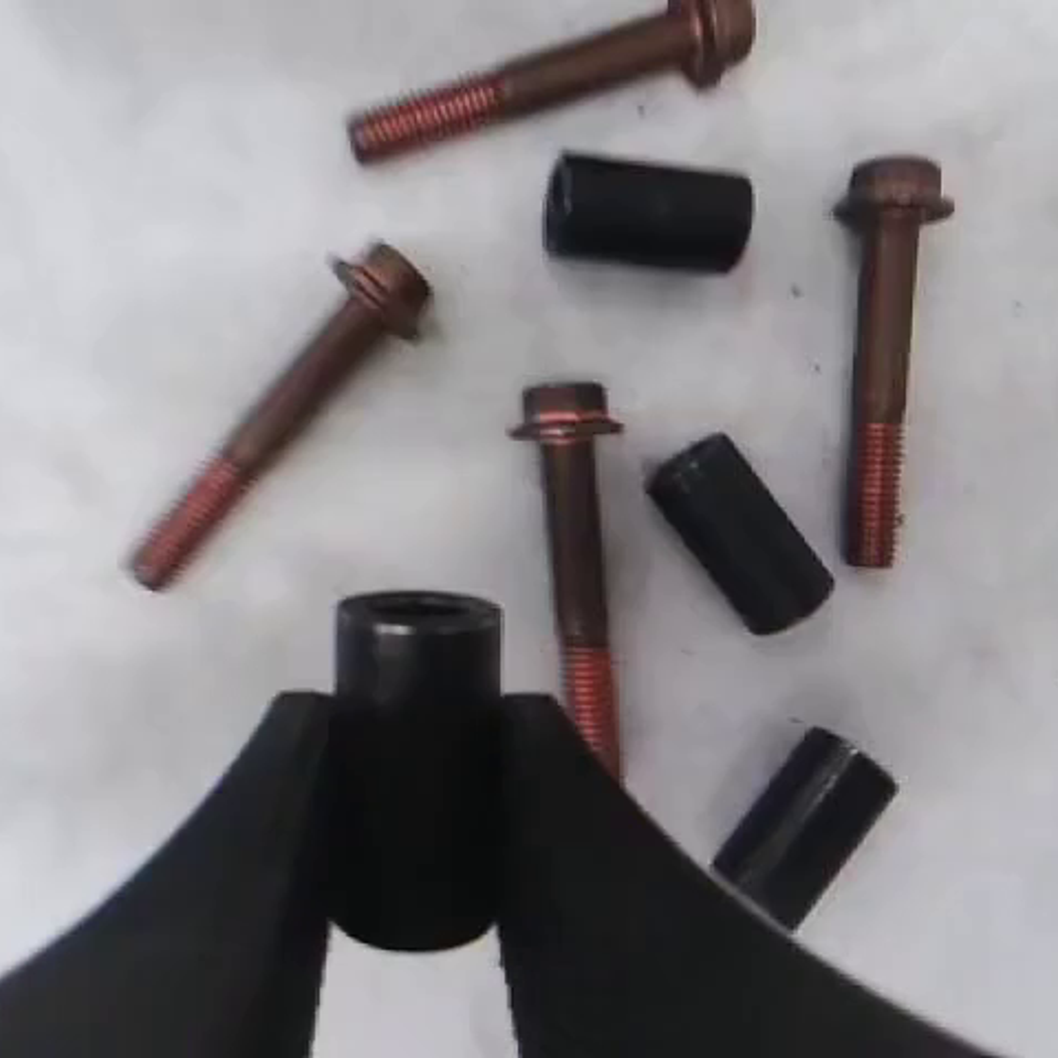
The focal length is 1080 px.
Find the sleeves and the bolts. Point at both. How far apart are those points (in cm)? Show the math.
Sleeves: pixel (649, 212), depth ≈ 18.8 cm
Bolts: pixel (571, 541), depth ≈ 19.4 cm
Offset in the image plane ≈ 5.8 cm
Depth offset = 19.4 - 18.8 = 0.6 cm
Distance = sqrt(offset in the image plane^2 + depth offset^2) = sqrt(5.8^2 + 0.6^2) = 5.8 cm
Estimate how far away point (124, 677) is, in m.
0.196
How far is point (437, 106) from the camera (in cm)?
19.1
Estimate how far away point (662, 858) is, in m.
0.083
